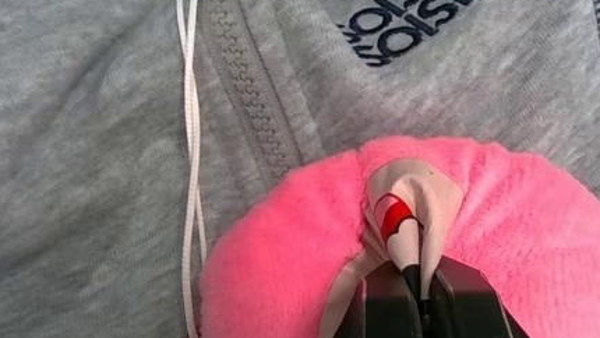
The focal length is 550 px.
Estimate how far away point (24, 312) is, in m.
0.118
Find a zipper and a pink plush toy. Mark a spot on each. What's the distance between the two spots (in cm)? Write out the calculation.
Zipper: at (242, 71), depth ≈ 13.7 cm
Pink plush toy: at (515, 218), depth ≈ 10.4 cm
Gap in the image plane ≈ 6.9 cm
Depth gap = 13.7 - 10.4 = 3.3 cm
Distance = sqrt(gap in the image plane^2 + depth gap^2) = sqrt(6.9^2 + 3.3^2) = 7.6 cm
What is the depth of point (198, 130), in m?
0.133
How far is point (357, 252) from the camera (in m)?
0.100
